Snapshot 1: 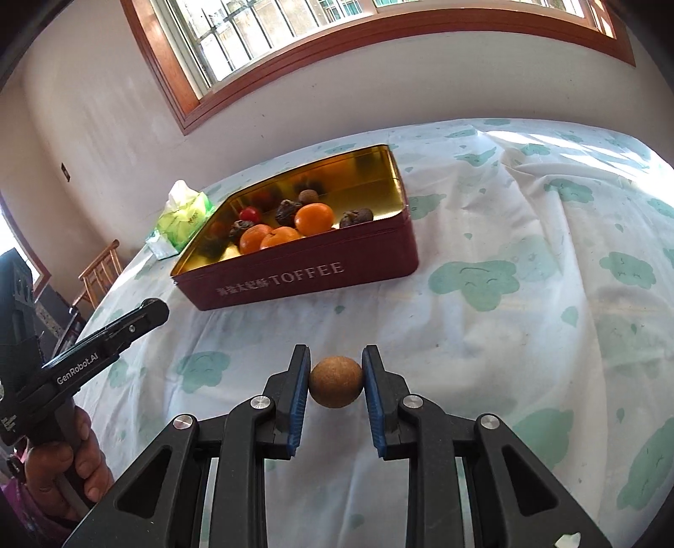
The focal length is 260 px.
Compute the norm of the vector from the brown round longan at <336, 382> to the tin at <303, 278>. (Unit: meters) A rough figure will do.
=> 0.11
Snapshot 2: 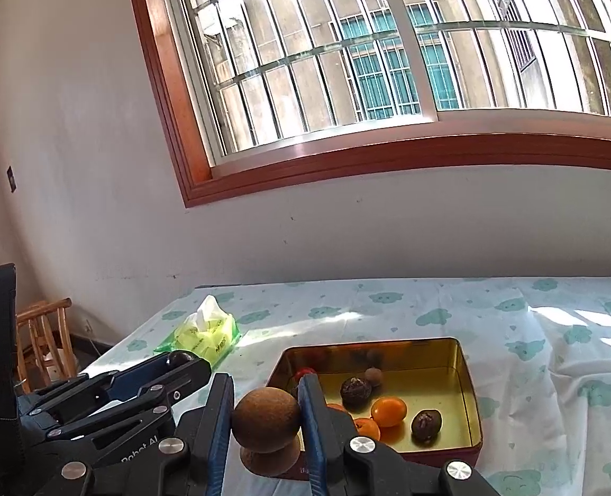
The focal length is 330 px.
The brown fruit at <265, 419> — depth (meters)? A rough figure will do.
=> 0.09
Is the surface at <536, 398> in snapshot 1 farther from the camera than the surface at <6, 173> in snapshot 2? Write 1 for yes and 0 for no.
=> 0
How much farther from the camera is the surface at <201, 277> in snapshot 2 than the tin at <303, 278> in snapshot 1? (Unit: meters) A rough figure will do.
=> 0.91
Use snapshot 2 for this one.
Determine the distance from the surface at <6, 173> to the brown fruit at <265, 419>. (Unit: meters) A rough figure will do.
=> 2.91
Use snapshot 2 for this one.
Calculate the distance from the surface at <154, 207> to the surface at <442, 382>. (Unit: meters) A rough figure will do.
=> 1.08
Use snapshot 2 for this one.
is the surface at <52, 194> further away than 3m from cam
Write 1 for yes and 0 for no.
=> 0
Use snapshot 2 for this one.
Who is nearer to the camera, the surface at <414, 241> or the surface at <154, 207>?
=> surface at <414, 241>
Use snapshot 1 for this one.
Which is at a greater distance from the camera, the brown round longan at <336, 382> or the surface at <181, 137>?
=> surface at <181, 137>
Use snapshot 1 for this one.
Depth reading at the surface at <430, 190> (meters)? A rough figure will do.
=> 0.26
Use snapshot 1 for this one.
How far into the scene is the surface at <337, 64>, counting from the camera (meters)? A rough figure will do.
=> 0.48
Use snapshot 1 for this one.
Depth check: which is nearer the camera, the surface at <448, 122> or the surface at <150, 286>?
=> surface at <150, 286>
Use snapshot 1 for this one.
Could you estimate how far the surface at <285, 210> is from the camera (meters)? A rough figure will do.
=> 0.29
